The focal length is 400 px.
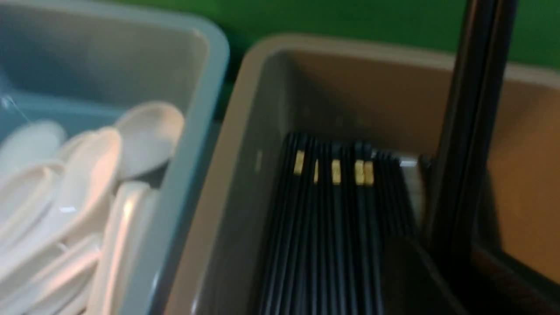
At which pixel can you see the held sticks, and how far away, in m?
(472, 131), 0.088 m

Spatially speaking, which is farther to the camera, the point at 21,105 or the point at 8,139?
the point at 21,105

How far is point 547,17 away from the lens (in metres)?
0.235

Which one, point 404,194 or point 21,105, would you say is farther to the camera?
point 21,105

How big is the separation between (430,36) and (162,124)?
0.187 metres

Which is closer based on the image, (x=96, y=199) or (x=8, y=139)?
(x=96, y=199)

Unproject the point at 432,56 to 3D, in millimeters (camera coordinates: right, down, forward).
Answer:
(94, -71, 260)

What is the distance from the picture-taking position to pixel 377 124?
0.303 meters

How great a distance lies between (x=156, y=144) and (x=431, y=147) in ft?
0.673

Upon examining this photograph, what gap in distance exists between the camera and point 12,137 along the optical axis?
0.953ft

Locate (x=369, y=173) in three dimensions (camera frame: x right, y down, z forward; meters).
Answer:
(0.061, 0.006, 0.298)

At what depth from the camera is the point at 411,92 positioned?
0.278 m

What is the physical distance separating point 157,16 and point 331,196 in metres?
0.173

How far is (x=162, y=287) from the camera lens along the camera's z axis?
183mm

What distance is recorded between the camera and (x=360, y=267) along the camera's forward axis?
262 millimetres

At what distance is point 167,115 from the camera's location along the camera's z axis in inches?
10.66

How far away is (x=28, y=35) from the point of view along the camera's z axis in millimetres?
298
